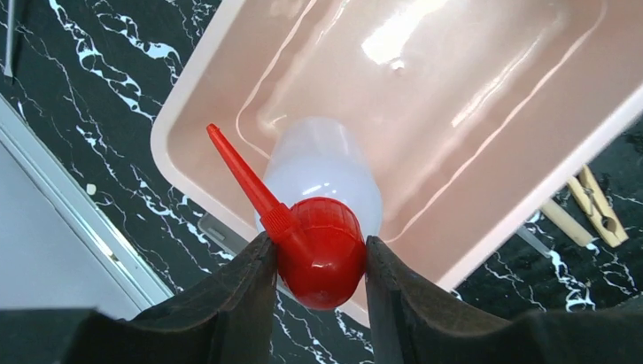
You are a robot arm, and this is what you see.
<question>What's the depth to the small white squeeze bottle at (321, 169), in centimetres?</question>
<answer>19.1 cm.</answer>
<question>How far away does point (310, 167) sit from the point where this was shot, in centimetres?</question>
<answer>19.2 cm.</answer>
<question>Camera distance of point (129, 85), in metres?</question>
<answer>0.390 m.</answer>
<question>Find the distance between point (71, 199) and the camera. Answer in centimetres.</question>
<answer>46.5 cm.</answer>
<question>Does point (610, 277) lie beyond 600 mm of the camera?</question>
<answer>No.</answer>
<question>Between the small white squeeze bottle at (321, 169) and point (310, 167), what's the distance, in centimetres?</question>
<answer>0.6 cm.</answer>
